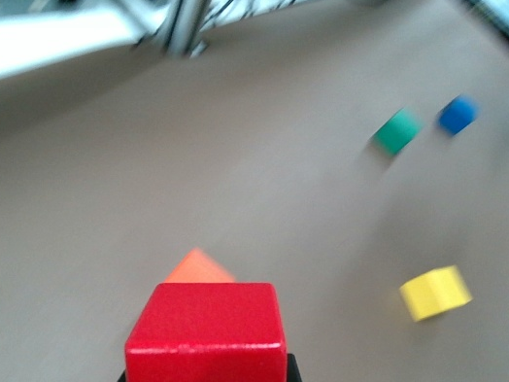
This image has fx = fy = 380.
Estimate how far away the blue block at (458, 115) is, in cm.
78.7
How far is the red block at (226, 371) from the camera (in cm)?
11.6
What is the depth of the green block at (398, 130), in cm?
61.0
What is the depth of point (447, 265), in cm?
56.8
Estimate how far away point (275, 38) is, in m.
0.688
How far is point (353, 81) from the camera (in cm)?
73.0
